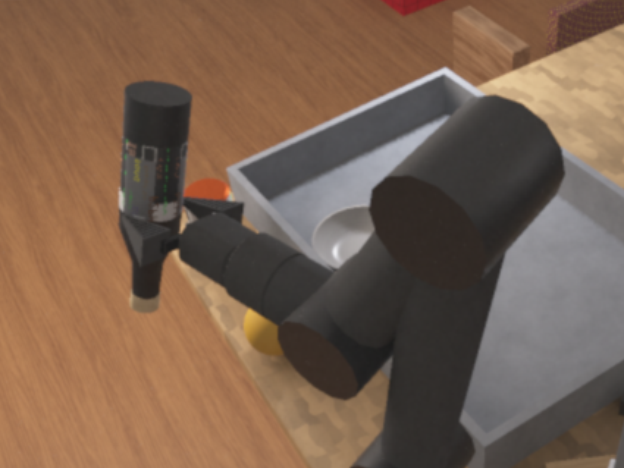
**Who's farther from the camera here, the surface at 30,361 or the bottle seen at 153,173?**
surface at 30,361

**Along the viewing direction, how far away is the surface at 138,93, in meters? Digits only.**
0.791

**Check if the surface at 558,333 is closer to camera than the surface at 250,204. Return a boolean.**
true

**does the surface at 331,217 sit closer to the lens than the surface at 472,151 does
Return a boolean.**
false

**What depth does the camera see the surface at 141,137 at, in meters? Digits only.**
0.788

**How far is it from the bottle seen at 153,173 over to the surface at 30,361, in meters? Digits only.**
1.723

